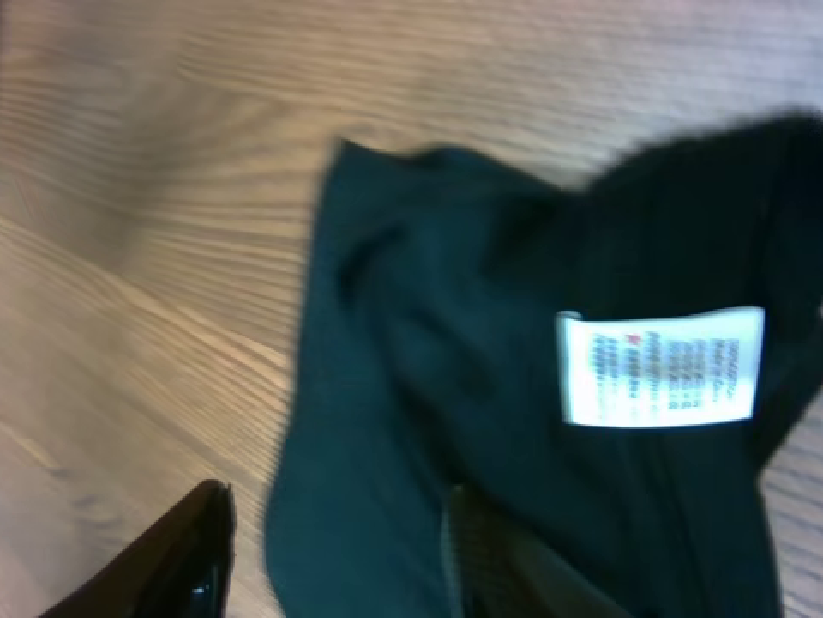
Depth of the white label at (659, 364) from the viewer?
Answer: 181mm
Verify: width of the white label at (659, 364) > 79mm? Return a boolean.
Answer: false
